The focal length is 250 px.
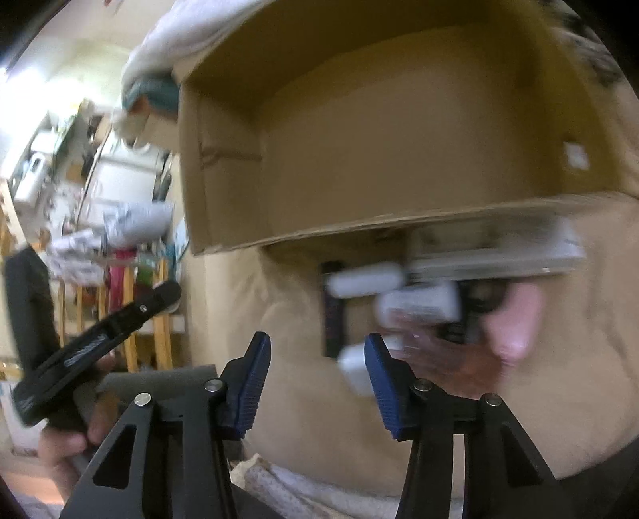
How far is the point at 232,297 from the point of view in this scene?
29.4cm

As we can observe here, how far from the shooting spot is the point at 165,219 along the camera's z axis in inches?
65.59

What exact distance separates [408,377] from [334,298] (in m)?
0.124

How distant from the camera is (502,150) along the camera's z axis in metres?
0.124

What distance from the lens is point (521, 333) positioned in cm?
10.9

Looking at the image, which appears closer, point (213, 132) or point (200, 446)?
point (200, 446)

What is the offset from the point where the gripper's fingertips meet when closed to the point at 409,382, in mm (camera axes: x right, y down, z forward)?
(32, 2, -50)

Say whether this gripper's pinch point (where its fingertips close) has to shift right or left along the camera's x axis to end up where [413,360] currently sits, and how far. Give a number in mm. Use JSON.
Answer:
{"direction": "right", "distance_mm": 58}

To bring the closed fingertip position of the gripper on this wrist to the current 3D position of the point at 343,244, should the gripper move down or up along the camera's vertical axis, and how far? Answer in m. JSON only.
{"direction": "up", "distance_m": 0.064}

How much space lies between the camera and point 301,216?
0.235m

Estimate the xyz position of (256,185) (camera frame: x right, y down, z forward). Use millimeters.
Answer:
(-65, -99, 245)

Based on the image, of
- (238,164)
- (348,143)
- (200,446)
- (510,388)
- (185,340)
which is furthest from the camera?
(185,340)

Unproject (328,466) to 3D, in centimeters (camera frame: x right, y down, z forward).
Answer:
(1.0, 18.7, 19.0)

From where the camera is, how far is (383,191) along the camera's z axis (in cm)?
18.6

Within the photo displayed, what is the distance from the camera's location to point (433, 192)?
162 millimetres

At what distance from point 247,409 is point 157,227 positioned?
203.4 cm

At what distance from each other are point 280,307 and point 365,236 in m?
0.109

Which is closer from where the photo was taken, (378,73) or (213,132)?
(378,73)

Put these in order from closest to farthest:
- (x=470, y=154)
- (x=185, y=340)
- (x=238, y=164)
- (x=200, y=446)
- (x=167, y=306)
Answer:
1. (x=200, y=446)
2. (x=470, y=154)
3. (x=167, y=306)
4. (x=238, y=164)
5. (x=185, y=340)

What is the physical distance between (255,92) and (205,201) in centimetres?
14.5

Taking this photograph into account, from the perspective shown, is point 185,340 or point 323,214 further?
point 185,340

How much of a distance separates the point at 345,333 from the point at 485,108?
218 mm

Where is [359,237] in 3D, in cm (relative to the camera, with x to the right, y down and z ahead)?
(3.4, -3.3, 19.8)

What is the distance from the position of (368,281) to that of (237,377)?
10.5cm

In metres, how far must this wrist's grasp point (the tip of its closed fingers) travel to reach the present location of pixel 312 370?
0.097

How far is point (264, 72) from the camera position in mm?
179

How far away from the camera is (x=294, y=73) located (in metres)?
0.192
